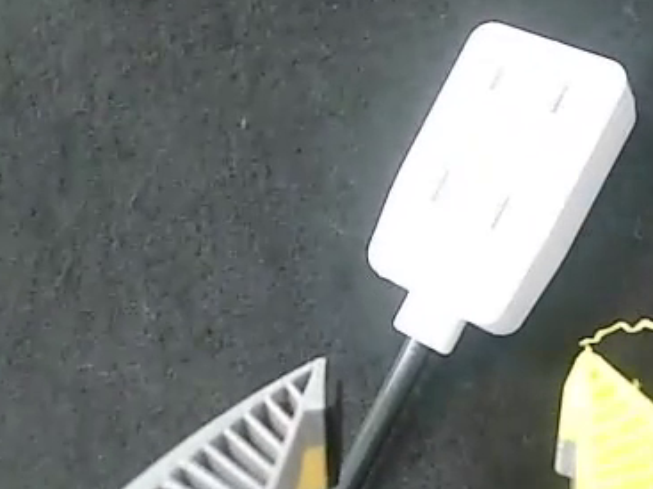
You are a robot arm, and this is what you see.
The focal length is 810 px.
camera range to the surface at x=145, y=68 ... 8 inches
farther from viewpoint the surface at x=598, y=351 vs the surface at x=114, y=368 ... the surface at x=114, y=368
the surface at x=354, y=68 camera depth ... 7 inches
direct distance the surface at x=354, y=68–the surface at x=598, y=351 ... 3 inches
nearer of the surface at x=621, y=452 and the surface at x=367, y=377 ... the surface at x=621, y=452
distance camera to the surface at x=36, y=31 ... 8 inches
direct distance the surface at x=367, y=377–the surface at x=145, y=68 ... 4 inches
